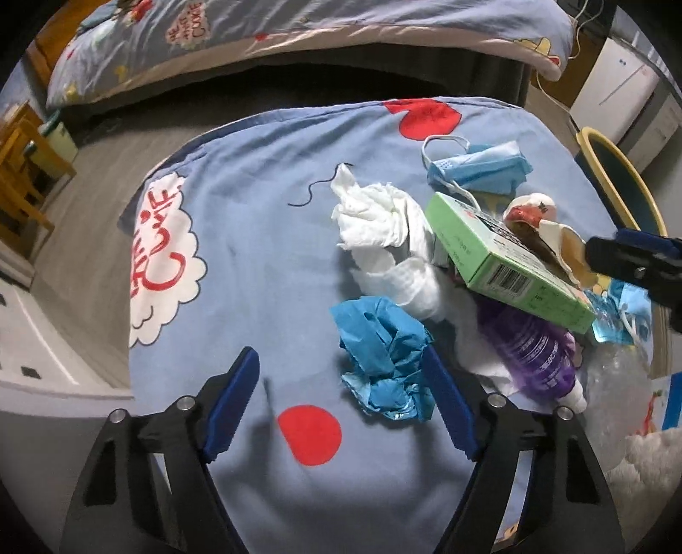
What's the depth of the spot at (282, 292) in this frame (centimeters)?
16.0

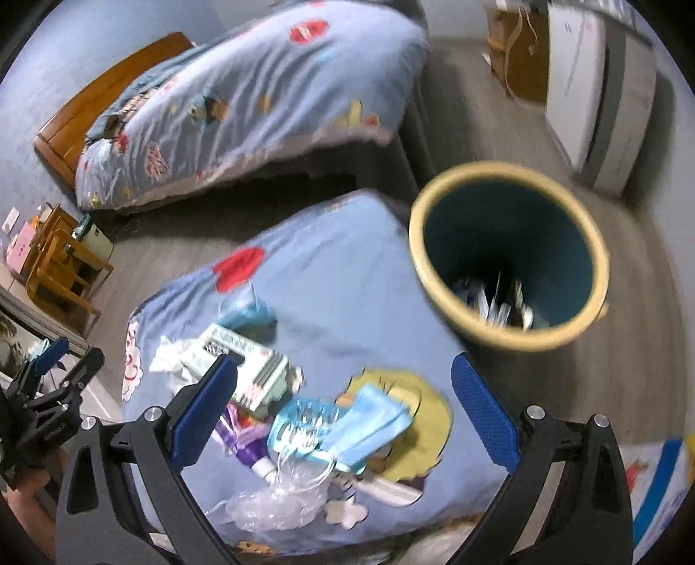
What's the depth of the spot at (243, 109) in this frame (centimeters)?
45.3

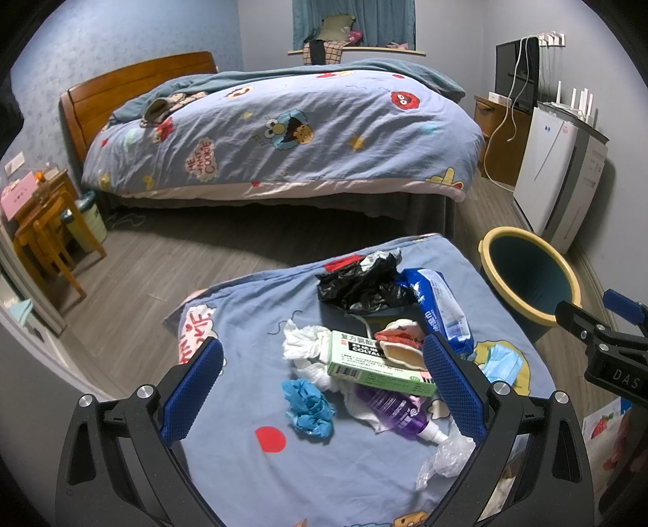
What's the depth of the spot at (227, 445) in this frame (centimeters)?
22.5

